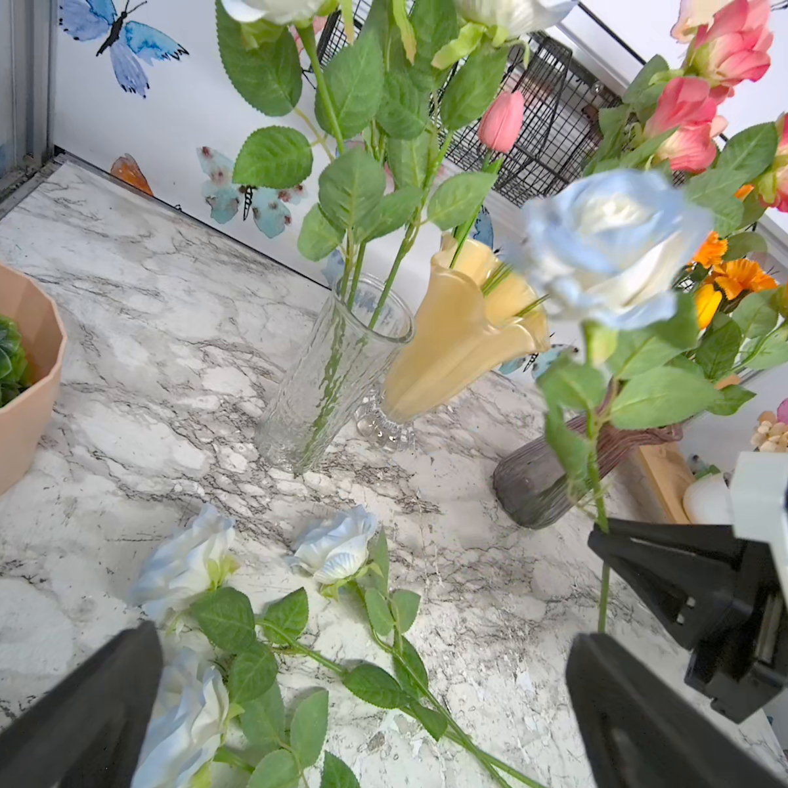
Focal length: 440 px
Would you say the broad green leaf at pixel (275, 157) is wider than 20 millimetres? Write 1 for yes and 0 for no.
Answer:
1
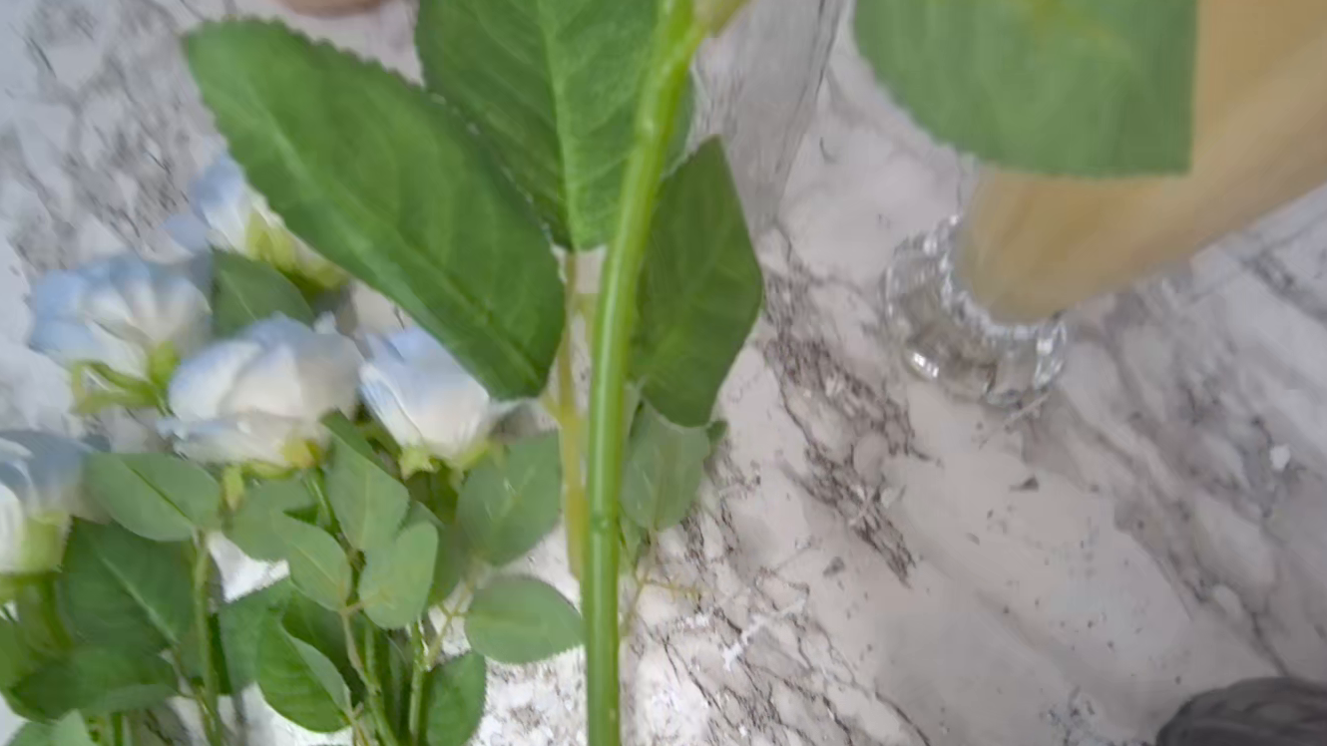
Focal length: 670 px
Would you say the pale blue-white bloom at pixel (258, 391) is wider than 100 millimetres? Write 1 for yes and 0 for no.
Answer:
0
